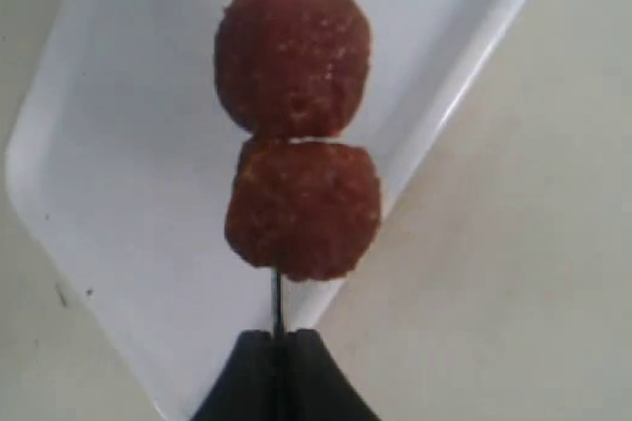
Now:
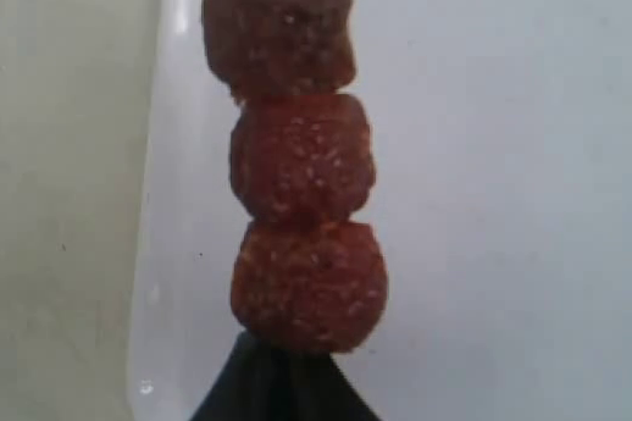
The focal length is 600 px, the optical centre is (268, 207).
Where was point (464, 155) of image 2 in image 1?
hidden
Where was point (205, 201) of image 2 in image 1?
[100, 32]
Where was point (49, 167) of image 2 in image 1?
out of view
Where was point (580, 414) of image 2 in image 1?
hidden
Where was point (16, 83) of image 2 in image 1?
out of view
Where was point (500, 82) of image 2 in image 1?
hidden
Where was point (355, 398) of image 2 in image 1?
on the gripper
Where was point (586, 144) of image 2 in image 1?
hidden
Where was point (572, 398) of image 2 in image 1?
hidden
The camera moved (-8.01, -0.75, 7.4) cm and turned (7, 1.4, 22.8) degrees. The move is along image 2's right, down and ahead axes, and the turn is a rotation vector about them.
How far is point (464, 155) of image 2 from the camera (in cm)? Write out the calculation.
In image 1: hidden, so can't triangulate
Estimated depth ≈ 15.2 cm
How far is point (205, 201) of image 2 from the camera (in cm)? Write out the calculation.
In image 1: (100, 32)
Lens distortion: small
With the camera's turn undone = (100, 32) rotated by (-7, -1.4, -22.8) degrees = (48, 186)
Disparity in x = 48 − 205 = -157 px
Pixels from centre = 48 − 268 = -220 px
Depth = (focal length × move right − pixels from centre × move ahead) / disparity = (600 × (-8.01) − (-220) × 7.4) / (-157) = (-4806 − (-1628)) / (-157) = -3178 / (-157) = 20.2 cm
